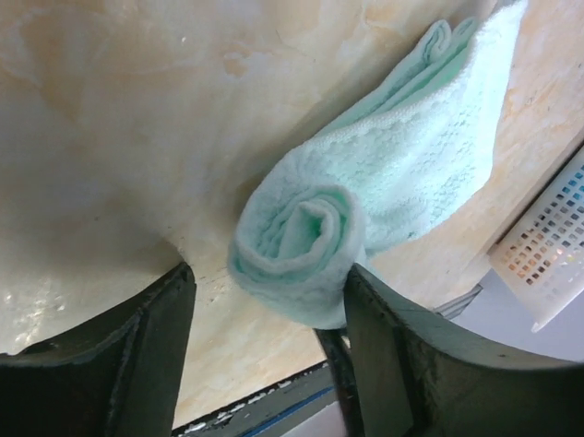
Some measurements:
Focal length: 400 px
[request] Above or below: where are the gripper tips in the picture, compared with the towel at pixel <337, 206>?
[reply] The gripper tips appear below the towel at pixel <337, 206> in the picture.
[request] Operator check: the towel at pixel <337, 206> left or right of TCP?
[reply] Should be right.
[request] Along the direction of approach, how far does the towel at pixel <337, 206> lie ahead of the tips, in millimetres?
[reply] It's 11 mm.
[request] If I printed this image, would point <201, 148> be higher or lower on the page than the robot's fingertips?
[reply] Point <201, 148> is higher in the image.
